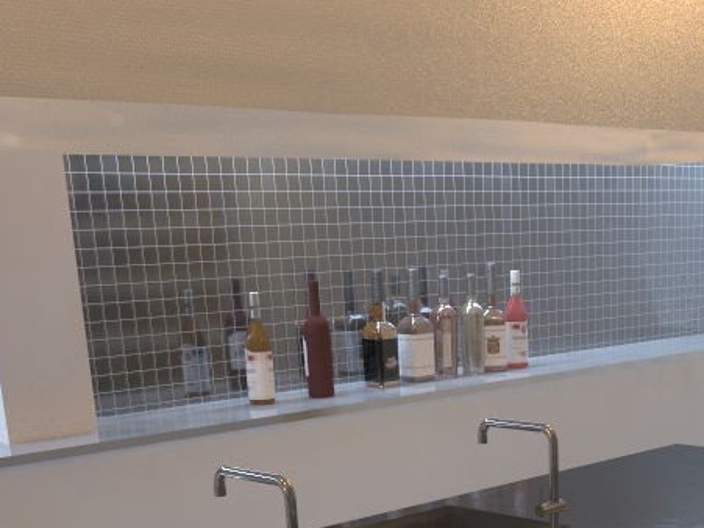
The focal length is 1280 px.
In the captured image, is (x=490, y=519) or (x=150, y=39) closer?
(x=150, y=39)

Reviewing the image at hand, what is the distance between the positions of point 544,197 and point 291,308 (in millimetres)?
673

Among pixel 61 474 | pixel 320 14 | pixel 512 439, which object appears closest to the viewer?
pixel 320 14

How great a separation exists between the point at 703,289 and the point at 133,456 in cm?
169

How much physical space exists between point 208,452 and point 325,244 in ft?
1.77

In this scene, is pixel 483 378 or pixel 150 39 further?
pixel 483 378

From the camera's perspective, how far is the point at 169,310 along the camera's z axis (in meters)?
2.11

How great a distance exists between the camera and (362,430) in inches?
82.0

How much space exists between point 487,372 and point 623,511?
1007 mm

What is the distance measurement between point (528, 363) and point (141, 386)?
82 cm

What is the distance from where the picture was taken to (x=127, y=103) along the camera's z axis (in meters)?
1.25

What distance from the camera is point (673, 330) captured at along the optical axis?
298cm

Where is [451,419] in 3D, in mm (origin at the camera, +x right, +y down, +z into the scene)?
(167, 258, 2215)

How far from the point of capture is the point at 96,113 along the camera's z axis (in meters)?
1.22

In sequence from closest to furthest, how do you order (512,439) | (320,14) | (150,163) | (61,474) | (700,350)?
(320,14) < (61,474) < (150,163) < (512,439) < (700,350)

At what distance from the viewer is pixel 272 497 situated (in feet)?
6.44

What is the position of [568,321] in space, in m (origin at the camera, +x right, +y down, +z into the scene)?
(0.45, 0.11, 2.74)

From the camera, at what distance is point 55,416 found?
183 centimetres

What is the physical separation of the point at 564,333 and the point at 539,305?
0.33ft

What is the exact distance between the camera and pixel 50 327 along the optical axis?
1837 mm

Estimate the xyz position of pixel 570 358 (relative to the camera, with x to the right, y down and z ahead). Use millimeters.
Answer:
(435, 182, 2612)

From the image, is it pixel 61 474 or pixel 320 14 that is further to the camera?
pixel 61 474

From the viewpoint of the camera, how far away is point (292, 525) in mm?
1081
